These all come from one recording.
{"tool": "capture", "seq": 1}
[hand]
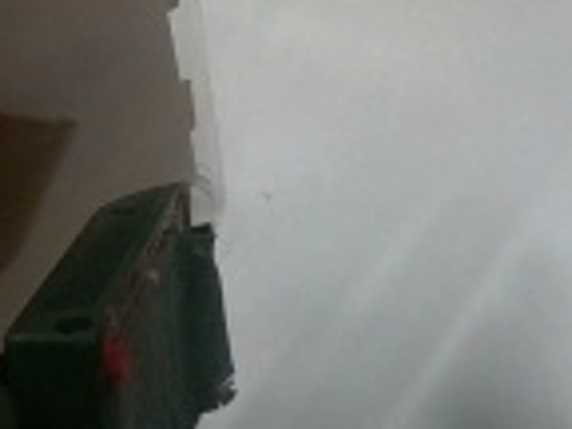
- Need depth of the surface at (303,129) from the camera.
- 6.0 in.
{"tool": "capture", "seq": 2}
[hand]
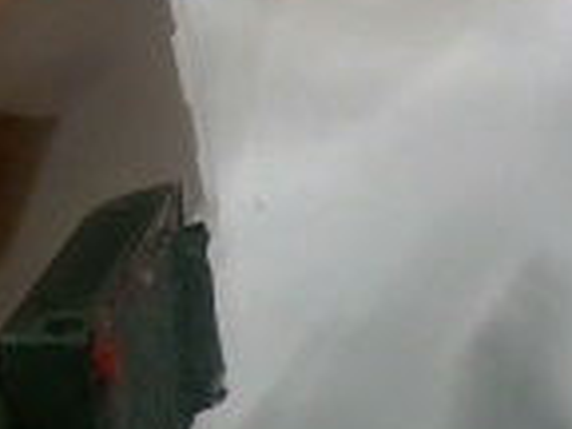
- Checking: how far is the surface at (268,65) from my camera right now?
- 6.5 in.
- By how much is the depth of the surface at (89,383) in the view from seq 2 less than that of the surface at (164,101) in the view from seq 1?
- 2.1 in.
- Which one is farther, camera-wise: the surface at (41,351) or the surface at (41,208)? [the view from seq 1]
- The surface at (41,208).
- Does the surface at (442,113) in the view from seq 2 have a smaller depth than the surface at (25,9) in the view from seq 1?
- No.
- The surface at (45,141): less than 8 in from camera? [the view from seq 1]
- Yes.
